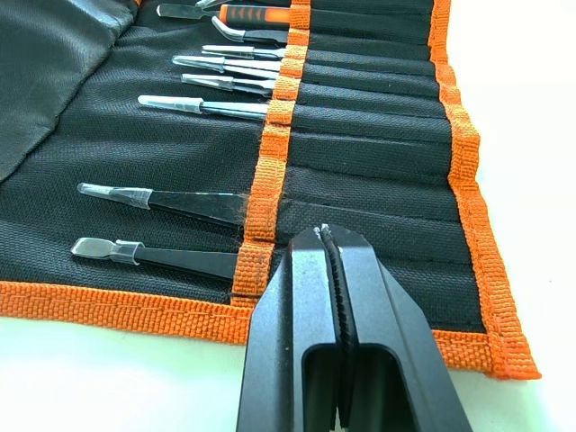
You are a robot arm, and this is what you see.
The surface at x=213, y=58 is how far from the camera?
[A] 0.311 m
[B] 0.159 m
B
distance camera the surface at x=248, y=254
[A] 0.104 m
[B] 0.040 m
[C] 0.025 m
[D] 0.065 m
A
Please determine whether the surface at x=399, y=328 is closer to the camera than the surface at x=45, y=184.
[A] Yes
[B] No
A
